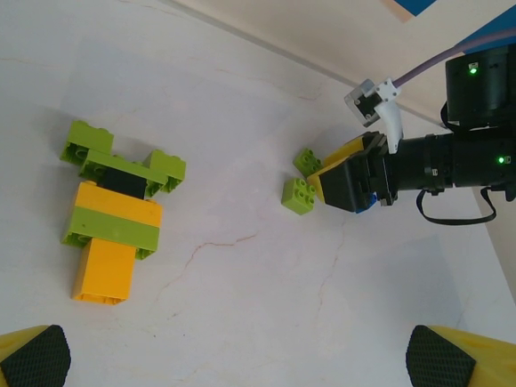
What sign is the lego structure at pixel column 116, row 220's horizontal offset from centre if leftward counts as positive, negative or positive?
positive

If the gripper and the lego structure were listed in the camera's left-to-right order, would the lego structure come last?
no

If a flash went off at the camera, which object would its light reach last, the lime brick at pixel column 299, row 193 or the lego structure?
the lime brick

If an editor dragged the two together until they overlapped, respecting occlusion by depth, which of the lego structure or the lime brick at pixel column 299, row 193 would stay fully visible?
the lego structure

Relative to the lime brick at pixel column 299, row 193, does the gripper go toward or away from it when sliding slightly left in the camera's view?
away from

